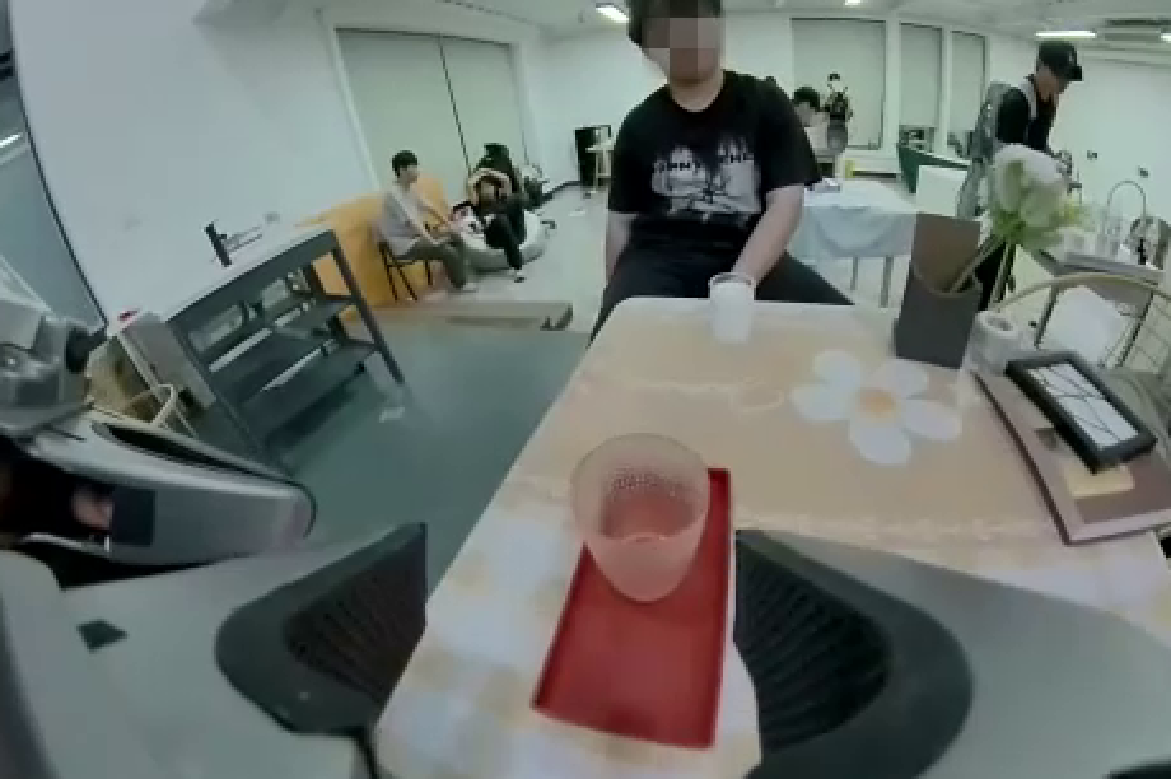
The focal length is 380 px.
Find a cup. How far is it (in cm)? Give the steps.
Pixel: (731, 291)
Edge pixels: (730, 273), (730, 342)
Apparent size = 342 - 273 = 69 px
Actual size ≈ 8.5 cm
Depth = focal length · actual size / apparent size = 380 · 8.5 / 69 = 46.8 cm
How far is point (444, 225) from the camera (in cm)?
307.9
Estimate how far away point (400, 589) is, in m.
0.072
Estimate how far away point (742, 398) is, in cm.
38.3
